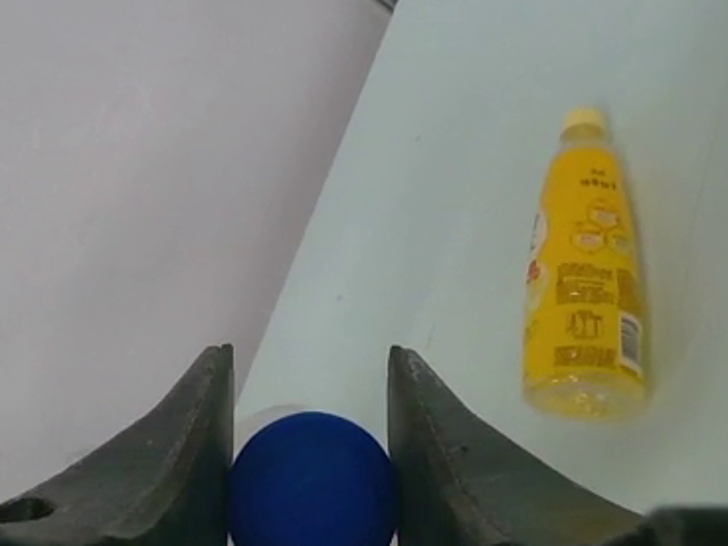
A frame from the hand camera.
Input: check: width of the yellow bottle < 10cm? Write 1 for yes and 0 for no.
Output: 1
Input: Depth-wise, which is further back, the yellow bottle or the blue cap?
Output: yellow bottle
